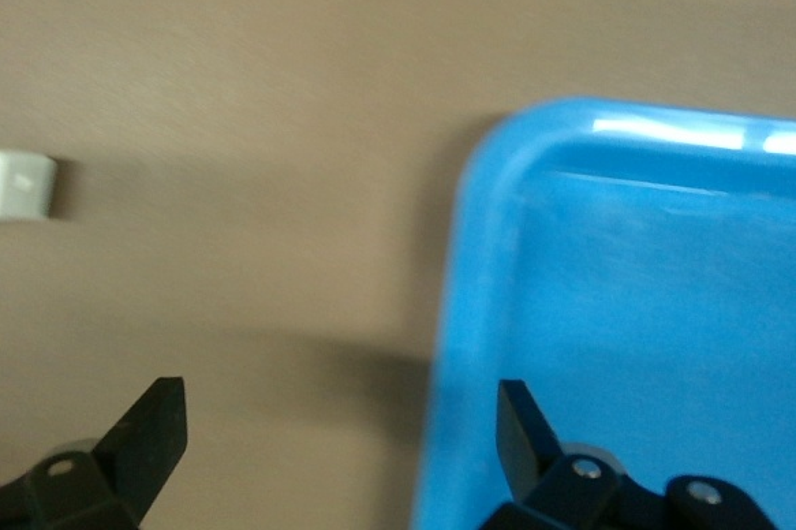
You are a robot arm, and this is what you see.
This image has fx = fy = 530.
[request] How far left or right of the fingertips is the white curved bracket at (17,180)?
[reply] Approximately 121 millimeters left.
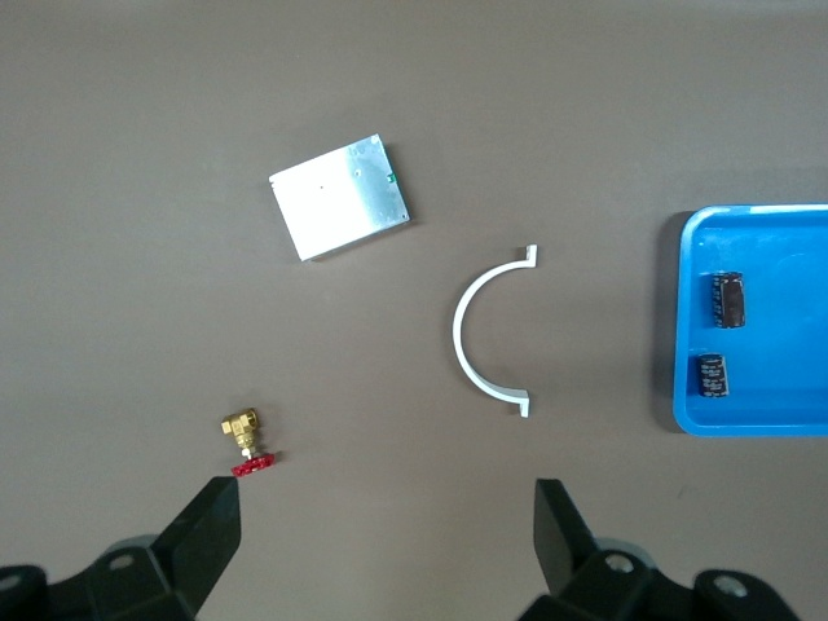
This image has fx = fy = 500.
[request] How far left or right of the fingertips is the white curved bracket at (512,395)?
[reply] Approximately 121 millimeters right.
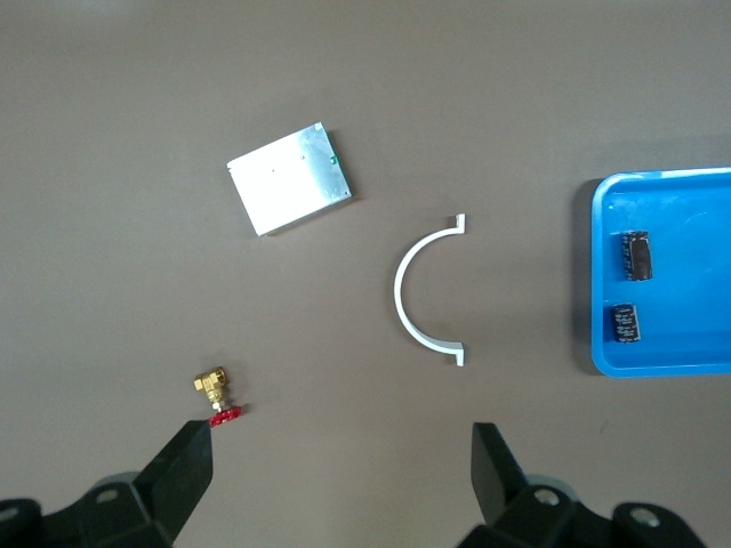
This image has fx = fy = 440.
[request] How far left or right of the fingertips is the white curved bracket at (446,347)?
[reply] Approximately 111 millimeters right.
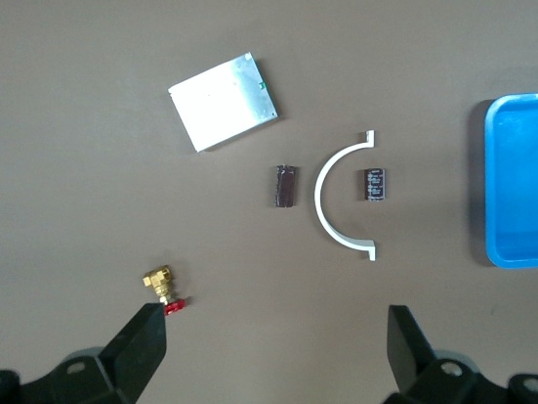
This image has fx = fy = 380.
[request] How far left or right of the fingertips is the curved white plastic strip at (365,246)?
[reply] Approximately 111 millimeters right.
